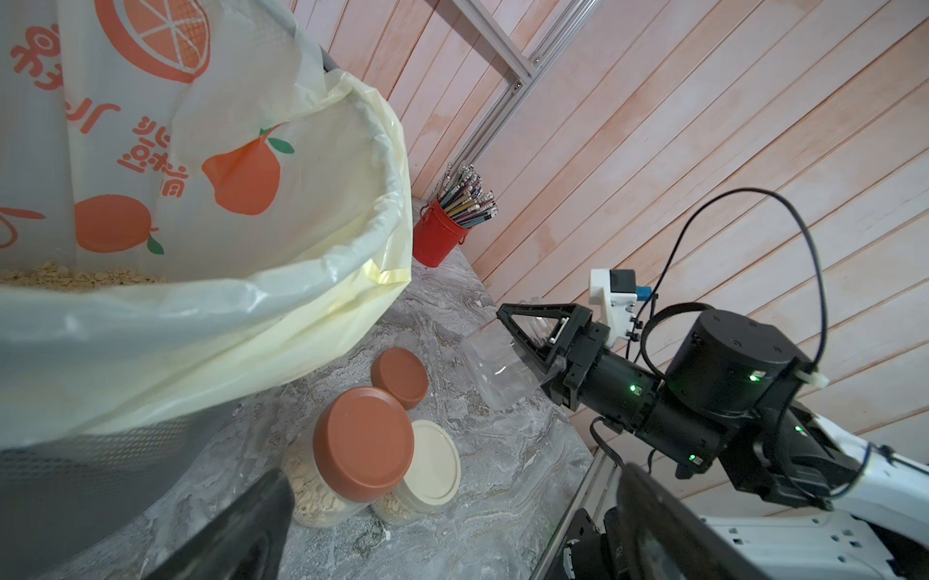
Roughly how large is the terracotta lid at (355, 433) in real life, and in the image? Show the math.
Physical size ≈ 7.8 cm
Edge pixels: (330, 404), (397, 483)
Apparent size = sqrt((397 - 330)^2 + (483 - 404)^2) = 104 px
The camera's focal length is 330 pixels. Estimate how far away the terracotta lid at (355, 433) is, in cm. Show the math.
Distance from the camera = focal length * physical size / apparent size = 330 * 7.8 / 104 = 24.8 cm
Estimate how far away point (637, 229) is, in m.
0.67
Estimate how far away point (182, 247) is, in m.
0.24
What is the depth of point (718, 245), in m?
0.60
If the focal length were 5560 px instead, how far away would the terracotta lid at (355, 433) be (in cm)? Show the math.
Distance from the camera = focal length * physical size / apparent size = 5560 * 7.8 / 104 = 417.0 cm
